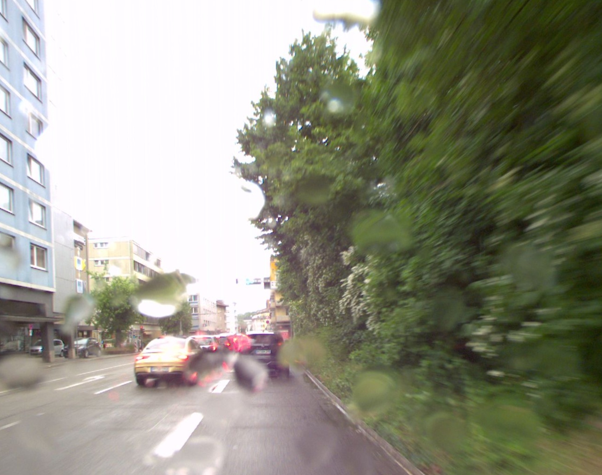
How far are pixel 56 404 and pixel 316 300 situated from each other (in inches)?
319

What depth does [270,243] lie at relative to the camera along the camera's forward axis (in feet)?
57.5

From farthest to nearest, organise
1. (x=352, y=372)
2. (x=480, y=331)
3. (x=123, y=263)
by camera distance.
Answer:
(x=123, y=263)
(x=352, y=372)
(x=480, y=331)

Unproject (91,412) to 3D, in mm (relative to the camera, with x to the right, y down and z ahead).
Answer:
(-4113, 3340, 8013)

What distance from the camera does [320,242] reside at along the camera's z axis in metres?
13.4

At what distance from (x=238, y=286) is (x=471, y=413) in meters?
45.8

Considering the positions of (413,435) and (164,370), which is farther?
(164,370)

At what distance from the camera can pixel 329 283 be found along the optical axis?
520 inches

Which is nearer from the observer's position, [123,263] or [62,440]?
[62,440]

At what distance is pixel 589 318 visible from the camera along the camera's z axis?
10.9ft

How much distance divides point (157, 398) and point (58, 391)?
3.82m

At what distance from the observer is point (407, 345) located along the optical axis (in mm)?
6276

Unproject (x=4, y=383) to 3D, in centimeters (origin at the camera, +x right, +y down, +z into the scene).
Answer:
(-1059, 503, 1451)

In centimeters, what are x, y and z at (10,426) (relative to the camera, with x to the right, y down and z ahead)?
(-487, 308, 668)

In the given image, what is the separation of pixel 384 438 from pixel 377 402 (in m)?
0.90

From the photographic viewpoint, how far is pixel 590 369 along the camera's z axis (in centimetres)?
440

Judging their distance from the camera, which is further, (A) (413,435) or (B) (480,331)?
(A) (413,435)

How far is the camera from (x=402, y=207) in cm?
686

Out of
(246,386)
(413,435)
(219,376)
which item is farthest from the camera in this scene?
(219,376)

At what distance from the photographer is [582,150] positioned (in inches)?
104

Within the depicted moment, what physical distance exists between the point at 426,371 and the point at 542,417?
228cm

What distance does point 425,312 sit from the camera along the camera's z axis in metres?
5.61

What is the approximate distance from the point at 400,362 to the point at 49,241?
95.4ft
